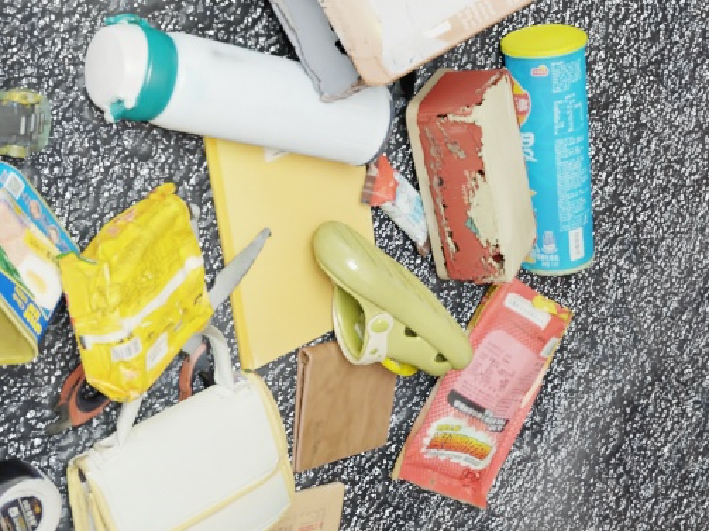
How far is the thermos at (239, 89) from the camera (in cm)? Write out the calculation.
Opposite edges: (86, 58), (385, 142)
Real size across the line of sight ≈ 21.4 cm
Apparent size = √((385 − 86)² + (142 − 58)²) = 311 px
Focal length ≈ 1290 px
Distance = focal length × real size ÷ apparent size = 1290 × 21.4 ÷ 311 = 88.8 cm
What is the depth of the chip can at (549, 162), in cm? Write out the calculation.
Opposite edges: (543, 25), (551, 275)
Real size across the line of sight ≈ 21.9 cm
Apparent size = √((551 − 543)² + (275 − 25)²) = 250 px
Distance = focal length × real size ÷ apparent size = 1290 × 21.9 ÷ 250 = 113.0 cm
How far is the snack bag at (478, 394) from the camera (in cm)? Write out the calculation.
Opposite edges: (532, 288), (437, 492)
Real size across the line of sight ≈ 20.3 cm
Apparent size = √((532 − 437)² + (492 − 288)²) = 225 px
Distance = focal length × real size ÷ apparent size = 1290 × 20.3 ÷ 225 = 116.4 cm
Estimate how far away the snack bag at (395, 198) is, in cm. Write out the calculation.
Opposite edges: (367, 169), (428, 239)
Real size across the line of sight ≈ 7.6 cm
Apparent size = √((428 − 367)² + (239 − 169)²) = 93 px
Distance = focal length × real size ÷ apparent size = 1290 × 7.6 ÷ 93 = 105.4 cm
